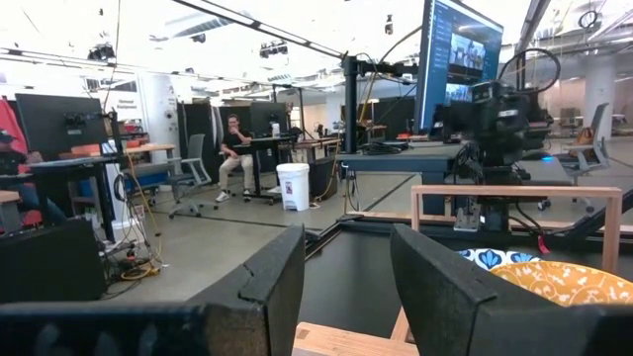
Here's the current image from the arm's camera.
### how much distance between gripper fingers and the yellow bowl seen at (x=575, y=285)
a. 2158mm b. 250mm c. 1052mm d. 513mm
b.

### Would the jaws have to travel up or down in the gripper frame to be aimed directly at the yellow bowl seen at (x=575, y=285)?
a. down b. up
a.

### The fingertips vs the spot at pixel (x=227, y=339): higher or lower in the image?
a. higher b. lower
a.

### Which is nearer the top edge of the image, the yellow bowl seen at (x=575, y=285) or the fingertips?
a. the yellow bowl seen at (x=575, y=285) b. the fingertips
b.

